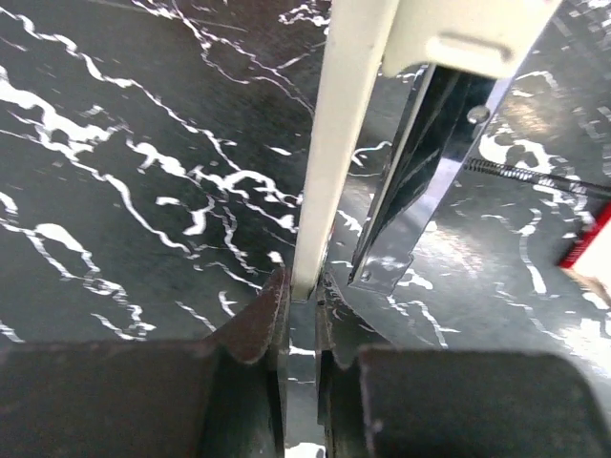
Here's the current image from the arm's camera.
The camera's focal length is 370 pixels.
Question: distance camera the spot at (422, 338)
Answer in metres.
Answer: 0.219

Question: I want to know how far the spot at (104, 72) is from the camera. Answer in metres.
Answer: 0.201

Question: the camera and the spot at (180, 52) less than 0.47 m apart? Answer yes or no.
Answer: yes

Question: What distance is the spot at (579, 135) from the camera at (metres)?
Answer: 0.213

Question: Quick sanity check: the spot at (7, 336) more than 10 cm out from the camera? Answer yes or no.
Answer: yes

